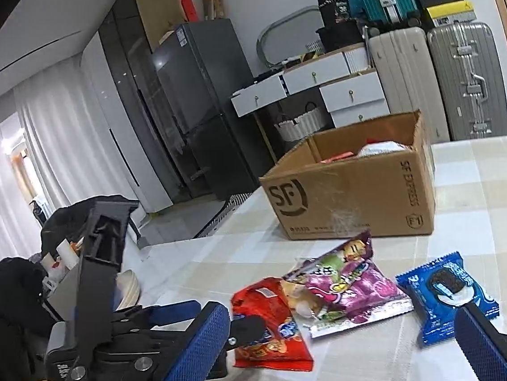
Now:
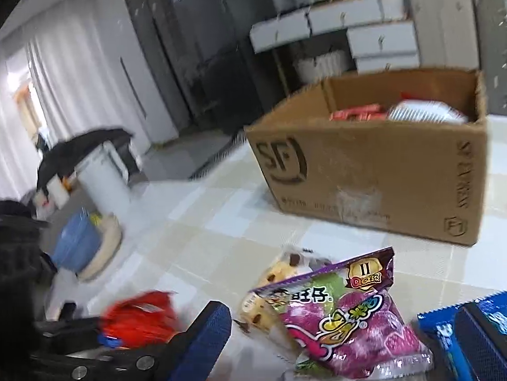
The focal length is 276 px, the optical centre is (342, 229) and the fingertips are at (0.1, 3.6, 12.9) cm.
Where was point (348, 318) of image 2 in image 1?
[348, 280]
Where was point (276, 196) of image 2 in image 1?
[286, 227]
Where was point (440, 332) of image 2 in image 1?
[410, 280]
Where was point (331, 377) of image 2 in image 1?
[342, 320]
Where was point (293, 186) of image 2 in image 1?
[298, 216]
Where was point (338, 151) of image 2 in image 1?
[327, 184]
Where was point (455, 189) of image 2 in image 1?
[407, 194]
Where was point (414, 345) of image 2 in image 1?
[394, 289]
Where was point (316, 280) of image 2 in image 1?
[323, 262]
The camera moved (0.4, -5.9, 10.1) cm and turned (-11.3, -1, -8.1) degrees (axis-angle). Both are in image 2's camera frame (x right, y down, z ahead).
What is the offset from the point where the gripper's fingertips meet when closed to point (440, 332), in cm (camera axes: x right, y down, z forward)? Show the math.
Match in image 1: (410, 280)
Lens distortion: large, but it mostly cancels out here
Without the rotation = (410, 280) rotated by (11.3, 1, 8.1) degrees = (410, 234)
Disparity in y = 234 - 332 = -98 px
Pixels from centre = 234 - 229 = 5 px
Depth = (focal length * move down - pixels from centre * move ahead) / disparity = (276 * (-5.9) - 5 * 10.1) / (-98) = (-1628.4 - 50.5) / (-98) = -1678.9 / (-98) = 17.1 cm
Right of the camera: about 6.8 cm
Down from the camera: about 7.0 cm
Offset = (right, down, depth) - fingertips = (6.8, 7.0, 17.1) - (0.1, 3.6, 12.9) = (6.7, 3.4, 4.2) cm
Between the fingers? no
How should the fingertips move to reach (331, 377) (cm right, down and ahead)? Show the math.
Match in image 1: (342, 320)
Lens distortion: too large to triangulate
Estimated depth: about 17.3 cm
Right of the camera: about -0.8 cm
Down from the camera: about 10.3 cm
Offset = (right, down, depth) - fingertips = (-0.8, 10.3, 17.3) - (0.1, 3.6, 12.9) = (-0.9, 6.7, 4.4) cm
Between the fingers? no
